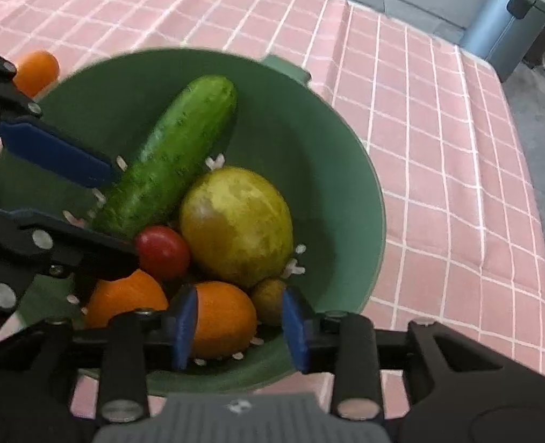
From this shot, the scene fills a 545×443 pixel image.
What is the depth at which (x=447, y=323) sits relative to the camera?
0.870ft

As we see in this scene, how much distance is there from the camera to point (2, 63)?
0.139 m

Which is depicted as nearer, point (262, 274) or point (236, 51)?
point (262, 274)

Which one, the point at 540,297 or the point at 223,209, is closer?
the point at 223,209

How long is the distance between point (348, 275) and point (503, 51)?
143.2 cm

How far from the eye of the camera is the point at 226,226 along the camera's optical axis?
200mm

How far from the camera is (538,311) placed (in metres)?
0.292

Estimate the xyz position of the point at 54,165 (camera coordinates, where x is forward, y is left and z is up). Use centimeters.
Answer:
(15.6, 9.5, 2.4)

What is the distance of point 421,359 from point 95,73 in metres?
0.218

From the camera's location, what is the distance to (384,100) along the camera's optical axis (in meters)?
0.377

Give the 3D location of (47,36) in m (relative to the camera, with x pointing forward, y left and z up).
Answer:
(0.322, 0.221, 0.182)

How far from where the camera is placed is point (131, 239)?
20.4 cm

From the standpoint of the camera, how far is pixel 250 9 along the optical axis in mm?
411

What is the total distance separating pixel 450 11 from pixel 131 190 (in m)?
1.723

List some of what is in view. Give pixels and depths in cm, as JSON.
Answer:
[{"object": "orange", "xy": [36, 71], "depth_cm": 25.6}, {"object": "yellow-green pear", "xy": [237, 226], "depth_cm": 19.9}, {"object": "green bowl", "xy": [332, 158], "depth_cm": 23.3}, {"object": "small yellowish fruit", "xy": [267, 300], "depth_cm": 21.1}, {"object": "cherry tomato", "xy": [164, 250], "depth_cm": 19.4}, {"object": "pink cloth", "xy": [436, 117], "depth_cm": 38.6}]

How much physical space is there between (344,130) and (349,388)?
0.578ft

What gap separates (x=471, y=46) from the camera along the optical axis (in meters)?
1.301

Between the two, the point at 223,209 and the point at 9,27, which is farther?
the point at 9,27
